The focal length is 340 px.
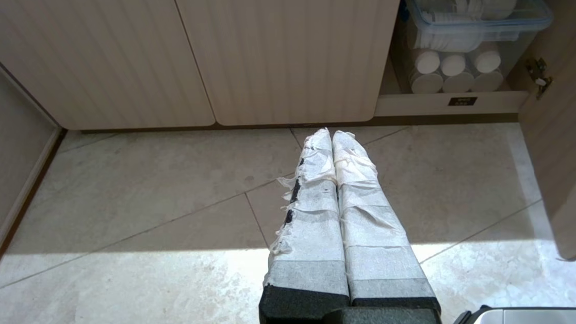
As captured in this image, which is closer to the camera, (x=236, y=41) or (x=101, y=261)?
(x=236, y=41)

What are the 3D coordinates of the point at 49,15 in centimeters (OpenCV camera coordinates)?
(-45.7, -28.1, 66.4)

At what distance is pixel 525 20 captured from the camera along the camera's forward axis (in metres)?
0.711

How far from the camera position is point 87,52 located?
2.402 feet

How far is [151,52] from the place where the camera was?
28.74 inches

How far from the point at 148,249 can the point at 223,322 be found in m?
0.251

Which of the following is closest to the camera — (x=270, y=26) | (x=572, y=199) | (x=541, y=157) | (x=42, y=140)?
(x=270, y=26)

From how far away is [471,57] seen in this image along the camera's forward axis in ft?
2.695

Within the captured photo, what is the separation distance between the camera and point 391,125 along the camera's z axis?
97.0 cm

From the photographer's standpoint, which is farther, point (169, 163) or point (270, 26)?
point (169, 163)

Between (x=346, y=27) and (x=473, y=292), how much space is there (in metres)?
0.621

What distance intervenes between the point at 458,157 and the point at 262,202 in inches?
21.47

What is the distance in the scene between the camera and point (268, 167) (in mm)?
909

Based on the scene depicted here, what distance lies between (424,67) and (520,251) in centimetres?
49.3

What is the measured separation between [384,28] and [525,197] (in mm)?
557

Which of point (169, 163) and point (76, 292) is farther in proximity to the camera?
point (169, 163)

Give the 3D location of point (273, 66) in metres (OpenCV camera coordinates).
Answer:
(-0.031, -0.216, 0.763)

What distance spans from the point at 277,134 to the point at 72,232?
1.855 ft

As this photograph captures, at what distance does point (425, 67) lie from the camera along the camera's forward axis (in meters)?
0.835

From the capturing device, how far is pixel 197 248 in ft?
2.582

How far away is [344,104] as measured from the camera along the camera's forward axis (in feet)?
2.839

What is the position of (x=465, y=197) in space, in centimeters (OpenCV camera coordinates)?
(45.1, 9.0, 82.3)

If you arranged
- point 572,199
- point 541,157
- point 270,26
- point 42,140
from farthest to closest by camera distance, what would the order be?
point 42,140 → point 541,157 → point 572,199 → point 270,26
